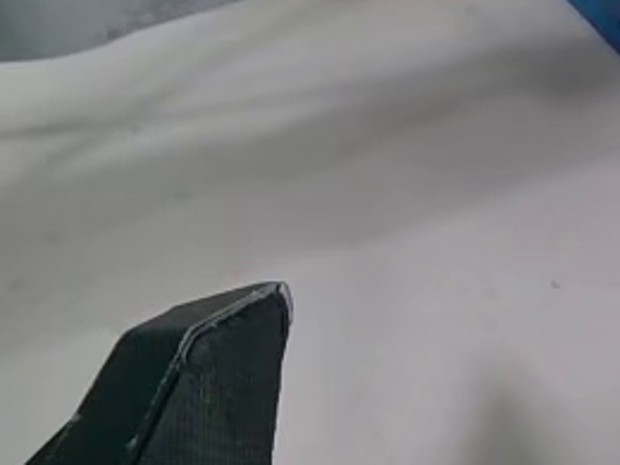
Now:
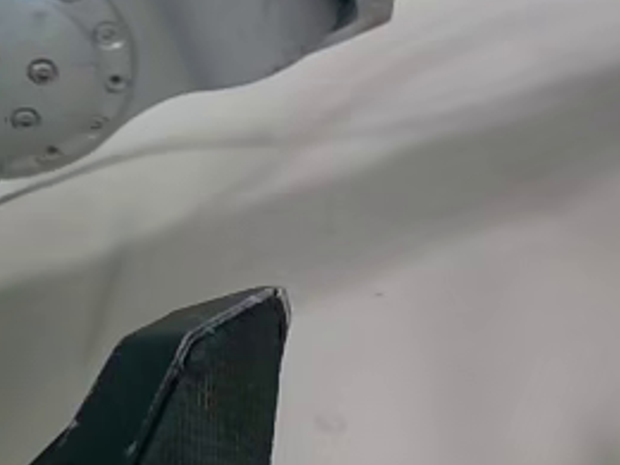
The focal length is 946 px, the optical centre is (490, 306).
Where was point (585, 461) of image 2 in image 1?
[432, 382]
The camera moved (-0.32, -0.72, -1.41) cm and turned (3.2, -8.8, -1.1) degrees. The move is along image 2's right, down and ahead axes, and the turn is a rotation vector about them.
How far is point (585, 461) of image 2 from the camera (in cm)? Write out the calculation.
In image 1: (432, 382)
Lens distortion: small
With the camera's turn undone = (432, 382) rotated by (-3.2, 8.8, 1.1) degrees = (576, 436)
Disparity in y = 436 − 461 = -25 px
Pixels from centre = 436 − 306 = 130 px
Depth = (focal length × move down − pixels from centre × move ahead) ÷ disparity = (946 × (-0.72) − 130 × (-1.41)) ÷ (-25) = (-681.12 − (-183.3)) ÷ (-25) = -497.82 ÷ (-25) = 19.9 cm
